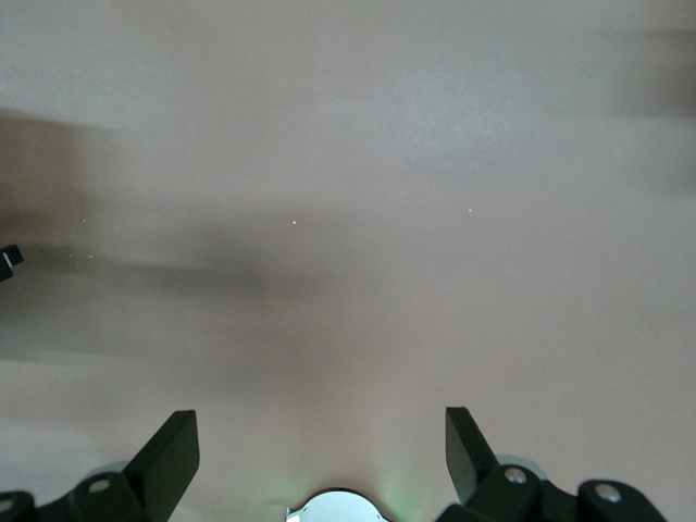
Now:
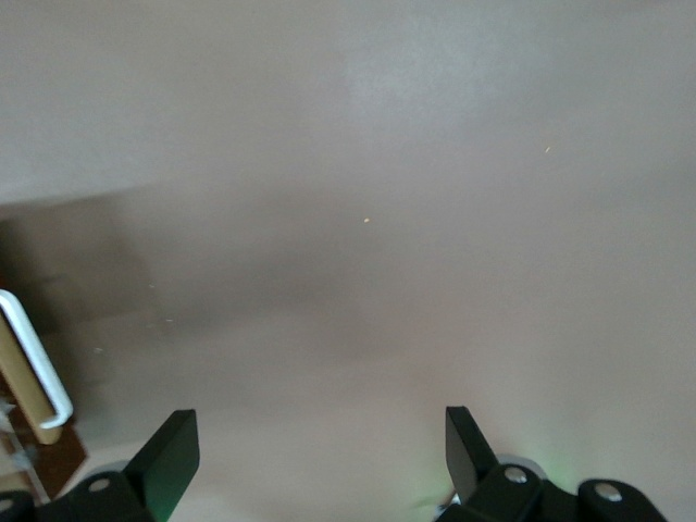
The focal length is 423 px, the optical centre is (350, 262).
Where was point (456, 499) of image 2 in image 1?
[307, 507]
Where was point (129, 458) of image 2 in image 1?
[12, 376]
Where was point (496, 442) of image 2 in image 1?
[358, 463]
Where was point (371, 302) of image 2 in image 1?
[278, 298]
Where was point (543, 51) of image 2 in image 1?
[486, 124]
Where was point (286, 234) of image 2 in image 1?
[219, 211]
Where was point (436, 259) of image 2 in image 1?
[347, 276]
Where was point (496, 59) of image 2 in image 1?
[444, 117]
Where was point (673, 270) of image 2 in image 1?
[553, 352]
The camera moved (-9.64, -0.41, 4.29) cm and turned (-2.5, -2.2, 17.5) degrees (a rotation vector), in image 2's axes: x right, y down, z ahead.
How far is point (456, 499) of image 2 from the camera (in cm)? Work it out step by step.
Same point in image 1: (307, 507)
Lens distortion: small
With the camera's turn undone = (307, 507) rotated by (2.5, 2.2, -17.5) degrees = (395, 482)
Disparity in x = 395 − 456 = -61 px
Pixels from centre = 395 − 350 = 45 px
Depth = (focal length × move right − pixels from centre × move ahead) / disparity = (423 × (-9.64) − 45 × 4.29) / (-61) = (-4077.72 − 193.05) / (-61) = -4270.77 / (-61) = 70.0 cm
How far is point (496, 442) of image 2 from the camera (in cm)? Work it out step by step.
Same point in image 1: (358, 463)
Lens distortion: small
With the camera's turn undone = (358, 463) rotated by (2.5, 2.2, -17.5) degrees = (430, 428)
Disparity in x = 430 − 496 = -66 px
Pixels from centre = 430 − 350 = 80 px
Depth = (focal length × move right − pixels from centre × move ahead) / disparity = (423 × (-9.64) − 80 × 4.29) / (-66) = (-4077.72 − 343.2) / (-66) = -4420.92 / (-66) = 67.0 cm
